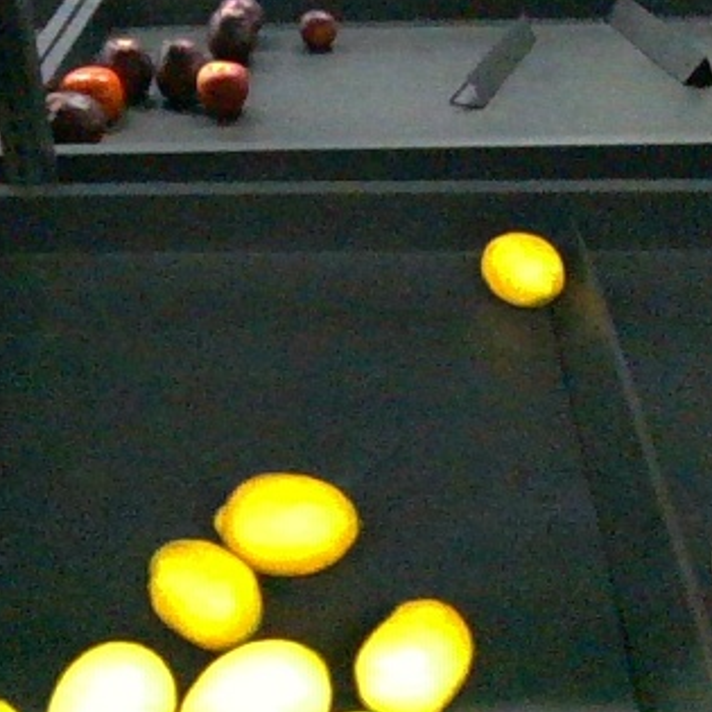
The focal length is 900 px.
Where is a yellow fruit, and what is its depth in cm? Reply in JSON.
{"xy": [414, 661], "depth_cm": 50.5}
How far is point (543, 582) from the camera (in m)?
0.60
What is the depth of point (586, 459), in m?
0.69
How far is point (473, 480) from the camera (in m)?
0.69
